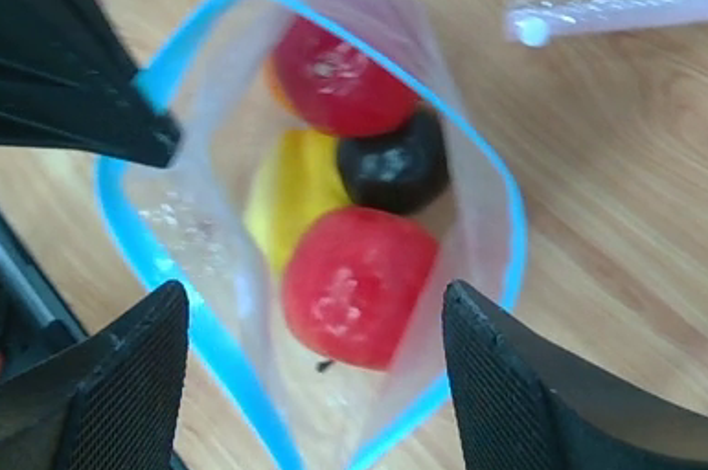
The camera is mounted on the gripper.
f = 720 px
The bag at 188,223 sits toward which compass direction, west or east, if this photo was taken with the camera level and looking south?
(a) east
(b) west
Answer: a
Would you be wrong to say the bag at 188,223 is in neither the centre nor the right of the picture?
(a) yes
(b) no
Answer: b
